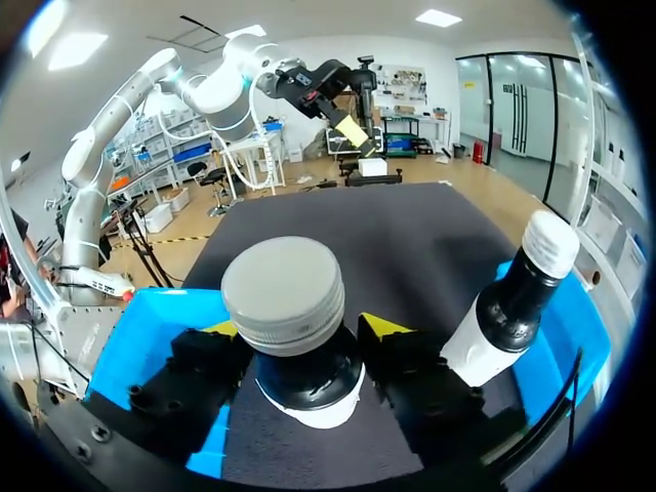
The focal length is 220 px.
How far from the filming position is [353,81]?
74.53 inches

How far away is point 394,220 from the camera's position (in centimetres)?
44.5

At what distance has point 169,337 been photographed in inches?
9.45

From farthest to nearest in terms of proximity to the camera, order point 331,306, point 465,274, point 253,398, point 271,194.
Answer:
1. point 271,194
2. point 465,274
3. point 253,398
4. point 331,306

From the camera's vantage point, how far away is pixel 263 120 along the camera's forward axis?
355.6 cm

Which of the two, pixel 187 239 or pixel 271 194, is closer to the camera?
pixel 187 239

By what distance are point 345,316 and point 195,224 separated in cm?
238.0

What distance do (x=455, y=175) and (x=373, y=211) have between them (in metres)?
3.069

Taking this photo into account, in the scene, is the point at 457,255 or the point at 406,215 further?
the point at 406,215

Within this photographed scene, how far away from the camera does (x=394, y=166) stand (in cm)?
311.9

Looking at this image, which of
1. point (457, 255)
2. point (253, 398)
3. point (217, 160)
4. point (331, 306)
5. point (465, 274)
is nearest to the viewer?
point (331, 306)

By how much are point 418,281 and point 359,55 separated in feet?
14.411

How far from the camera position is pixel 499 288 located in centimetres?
10.2

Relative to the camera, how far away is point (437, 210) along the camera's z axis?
46.2cm

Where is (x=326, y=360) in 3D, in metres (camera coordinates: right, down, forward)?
(0.004, 0.049, 0.078)

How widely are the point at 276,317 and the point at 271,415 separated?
0.194m

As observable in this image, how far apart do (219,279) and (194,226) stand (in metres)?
2.183

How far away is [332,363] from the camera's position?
7.9 centimetres

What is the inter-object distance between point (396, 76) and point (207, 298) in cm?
466.0

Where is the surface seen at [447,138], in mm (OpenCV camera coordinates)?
(2772, -2127, 3594)

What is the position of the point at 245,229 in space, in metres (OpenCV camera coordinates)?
(-0.161, -0.024, 0.481)

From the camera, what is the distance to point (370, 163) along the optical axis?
2.288 meters

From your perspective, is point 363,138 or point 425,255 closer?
point 363,138
